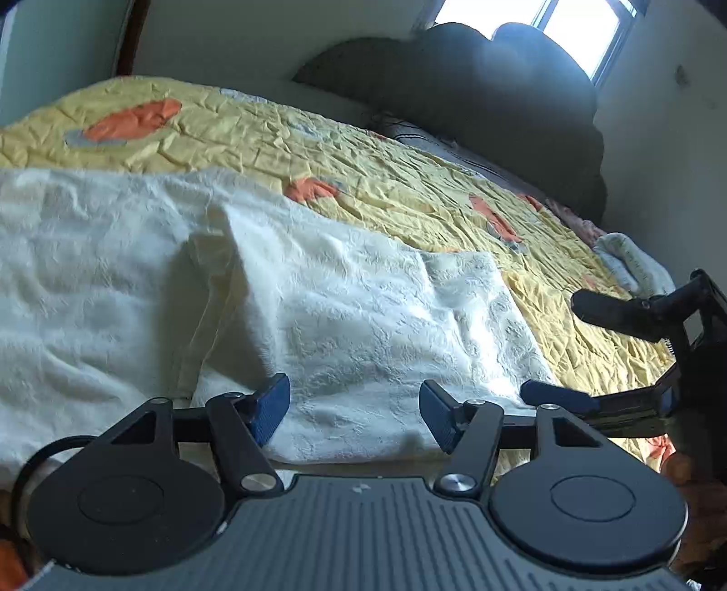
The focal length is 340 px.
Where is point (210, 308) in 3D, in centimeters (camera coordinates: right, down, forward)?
(-7.5, 0.2, 16.0)

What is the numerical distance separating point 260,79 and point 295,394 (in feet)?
4.663

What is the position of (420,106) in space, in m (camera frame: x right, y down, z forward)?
(0.269, -0.870, 1.289)

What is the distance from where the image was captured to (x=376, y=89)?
121.8 centimetres

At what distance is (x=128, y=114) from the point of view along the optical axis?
1.033ft

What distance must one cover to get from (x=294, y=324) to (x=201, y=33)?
1464 mm

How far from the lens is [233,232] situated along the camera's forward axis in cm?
18.3

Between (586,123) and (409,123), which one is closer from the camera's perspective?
(409,123)

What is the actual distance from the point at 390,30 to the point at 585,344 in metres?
1.388

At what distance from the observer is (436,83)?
1.221 m

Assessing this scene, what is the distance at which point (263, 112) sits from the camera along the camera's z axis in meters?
0.504

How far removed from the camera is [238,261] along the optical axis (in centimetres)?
17.2

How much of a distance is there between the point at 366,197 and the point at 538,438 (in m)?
0.351

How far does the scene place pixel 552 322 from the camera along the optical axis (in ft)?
1.202

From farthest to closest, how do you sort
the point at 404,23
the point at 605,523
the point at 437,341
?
1. the point at 404,23
2. the point at 437,341
3. the point at 605,523

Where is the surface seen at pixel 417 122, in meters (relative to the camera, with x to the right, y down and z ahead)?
(0.257, -0.809, 1.340)

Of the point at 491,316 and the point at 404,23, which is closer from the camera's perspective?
the point at 491,316

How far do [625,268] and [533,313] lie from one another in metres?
0.919

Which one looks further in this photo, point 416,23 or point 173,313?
point 416,23

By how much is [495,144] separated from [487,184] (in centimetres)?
90.7

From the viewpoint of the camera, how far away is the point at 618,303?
0.409 feet

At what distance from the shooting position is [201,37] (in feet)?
3.062

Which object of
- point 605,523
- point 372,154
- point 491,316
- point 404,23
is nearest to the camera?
point 605,523
